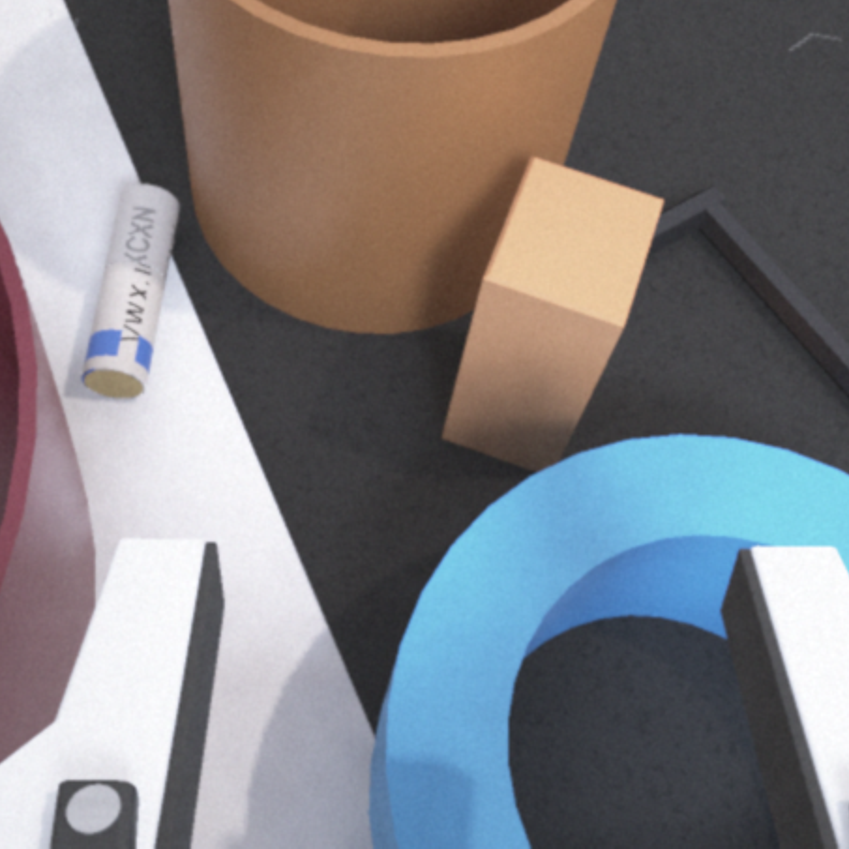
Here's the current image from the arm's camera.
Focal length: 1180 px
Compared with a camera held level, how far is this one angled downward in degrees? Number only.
63
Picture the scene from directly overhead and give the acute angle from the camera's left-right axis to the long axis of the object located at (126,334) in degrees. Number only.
87
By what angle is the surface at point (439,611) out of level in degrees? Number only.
0
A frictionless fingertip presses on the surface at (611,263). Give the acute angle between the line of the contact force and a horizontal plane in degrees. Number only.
90
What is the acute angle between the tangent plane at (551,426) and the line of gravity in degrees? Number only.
0
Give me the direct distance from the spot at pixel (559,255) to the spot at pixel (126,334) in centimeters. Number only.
10
